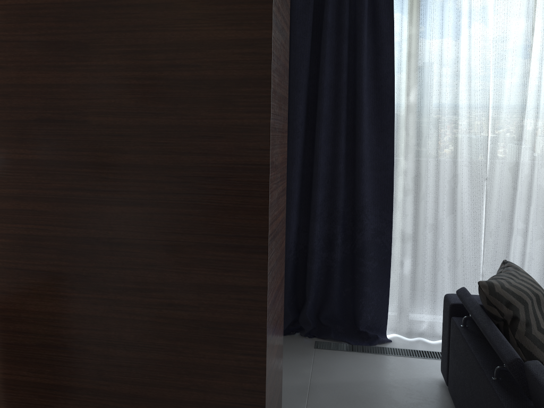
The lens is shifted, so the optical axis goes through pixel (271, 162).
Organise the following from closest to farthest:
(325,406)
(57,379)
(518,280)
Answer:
(57,379), (518,280), (325,406)

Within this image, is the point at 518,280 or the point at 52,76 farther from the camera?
the point at 518,280

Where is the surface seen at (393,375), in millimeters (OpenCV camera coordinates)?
(711, 1243, 2736)

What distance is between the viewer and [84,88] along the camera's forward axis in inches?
65.5

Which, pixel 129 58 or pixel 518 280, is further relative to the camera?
pixel 518 280

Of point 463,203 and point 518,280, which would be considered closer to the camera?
point 518,280

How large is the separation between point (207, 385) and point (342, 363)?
145cm

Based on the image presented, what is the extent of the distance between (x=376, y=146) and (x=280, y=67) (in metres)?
1.56

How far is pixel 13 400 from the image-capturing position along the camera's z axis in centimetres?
178

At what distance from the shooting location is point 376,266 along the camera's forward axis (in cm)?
317

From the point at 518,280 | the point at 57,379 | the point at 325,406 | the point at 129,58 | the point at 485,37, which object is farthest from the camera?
the point at 485,37

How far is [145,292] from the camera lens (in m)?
1.67

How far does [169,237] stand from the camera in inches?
64.8

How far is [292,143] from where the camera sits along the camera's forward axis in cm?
315

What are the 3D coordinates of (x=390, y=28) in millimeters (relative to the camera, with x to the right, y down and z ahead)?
(775, -869, 3063)

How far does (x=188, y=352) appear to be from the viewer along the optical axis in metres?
1.66

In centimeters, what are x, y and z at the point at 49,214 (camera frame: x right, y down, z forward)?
(-81, 19, 171)

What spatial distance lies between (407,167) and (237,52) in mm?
1964

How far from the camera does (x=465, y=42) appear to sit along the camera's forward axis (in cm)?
307

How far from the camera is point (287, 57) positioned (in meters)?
1.93

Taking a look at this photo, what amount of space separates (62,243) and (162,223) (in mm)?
393

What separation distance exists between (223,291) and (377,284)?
183 cm

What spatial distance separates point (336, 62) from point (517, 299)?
1778mm
